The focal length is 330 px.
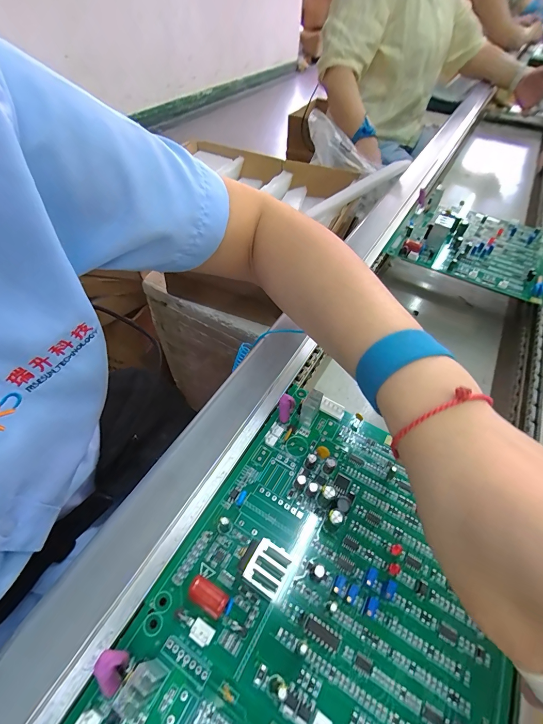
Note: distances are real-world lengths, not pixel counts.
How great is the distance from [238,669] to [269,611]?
0.03 metres

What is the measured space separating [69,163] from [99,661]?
0.805ft

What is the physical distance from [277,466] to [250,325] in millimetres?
438

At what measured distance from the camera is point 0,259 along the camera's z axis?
6.29 inches

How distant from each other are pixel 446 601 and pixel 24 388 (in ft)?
0.94

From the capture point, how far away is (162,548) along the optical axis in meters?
0.20

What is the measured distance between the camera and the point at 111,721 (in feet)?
0.52

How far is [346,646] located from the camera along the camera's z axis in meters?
0.18

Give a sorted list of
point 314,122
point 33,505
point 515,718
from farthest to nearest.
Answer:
point 314,122 > point 33,505 > point 515,718

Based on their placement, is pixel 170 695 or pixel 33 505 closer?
pixel 170 695

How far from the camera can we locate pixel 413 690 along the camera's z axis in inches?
6.64

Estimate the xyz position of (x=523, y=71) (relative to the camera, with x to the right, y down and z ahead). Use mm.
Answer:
(704, -813, 913)

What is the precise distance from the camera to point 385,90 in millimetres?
981

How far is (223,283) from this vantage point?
0.60 metres

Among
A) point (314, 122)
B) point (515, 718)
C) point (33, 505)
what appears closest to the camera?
point (515, 718)

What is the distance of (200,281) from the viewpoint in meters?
0.64

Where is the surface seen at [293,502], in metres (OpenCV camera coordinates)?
(0.015, 0.096, 0.223)

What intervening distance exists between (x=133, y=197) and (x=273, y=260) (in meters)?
0.10

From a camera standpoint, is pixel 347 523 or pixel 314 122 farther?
pixel 314 122

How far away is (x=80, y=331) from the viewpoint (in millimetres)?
202

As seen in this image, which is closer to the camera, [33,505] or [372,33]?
[33,505]

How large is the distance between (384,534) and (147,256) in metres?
0.24

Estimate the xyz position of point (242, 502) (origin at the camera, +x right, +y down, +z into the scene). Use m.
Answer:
(-0.020, 0.095, 0.222)
